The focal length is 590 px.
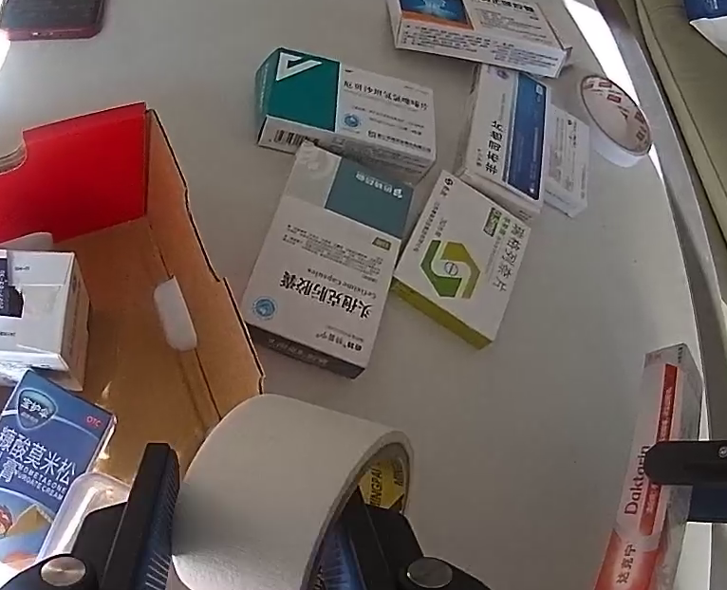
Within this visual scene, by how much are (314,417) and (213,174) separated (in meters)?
0.24

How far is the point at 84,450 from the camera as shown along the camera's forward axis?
19.4 centimetres

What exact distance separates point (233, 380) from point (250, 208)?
12.2 centimetres

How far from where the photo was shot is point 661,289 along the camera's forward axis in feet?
1.35

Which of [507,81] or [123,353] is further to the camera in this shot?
[507,81]

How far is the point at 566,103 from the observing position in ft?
1.44

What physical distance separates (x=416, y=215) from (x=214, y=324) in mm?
161

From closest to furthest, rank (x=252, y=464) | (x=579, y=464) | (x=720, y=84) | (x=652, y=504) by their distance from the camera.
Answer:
(x=252, y=464) < (x=652, y=504) < (x=579, y=464) < (x=720, y=84)

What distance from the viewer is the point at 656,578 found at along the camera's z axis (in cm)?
22.8

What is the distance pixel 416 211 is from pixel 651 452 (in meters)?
0.19

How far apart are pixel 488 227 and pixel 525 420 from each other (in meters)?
0.12

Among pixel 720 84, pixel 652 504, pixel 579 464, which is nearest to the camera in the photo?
pixel 652 504

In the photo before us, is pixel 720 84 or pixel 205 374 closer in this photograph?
pixel 205 374

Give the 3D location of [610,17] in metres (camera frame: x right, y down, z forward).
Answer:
(0.291, -0.303, 0.558)

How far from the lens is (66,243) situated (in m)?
0.27

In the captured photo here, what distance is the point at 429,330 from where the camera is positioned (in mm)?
325

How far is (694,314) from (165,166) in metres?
0.41

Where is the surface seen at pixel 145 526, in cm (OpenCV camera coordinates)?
(-3.4, 3.8, 8.3)

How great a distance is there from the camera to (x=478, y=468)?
30.5 centimetres

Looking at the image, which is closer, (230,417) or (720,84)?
(230,417)

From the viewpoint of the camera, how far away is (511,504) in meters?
0.30

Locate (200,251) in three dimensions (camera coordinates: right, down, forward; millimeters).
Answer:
(-62, -17, 216)

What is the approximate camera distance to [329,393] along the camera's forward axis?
0.29m
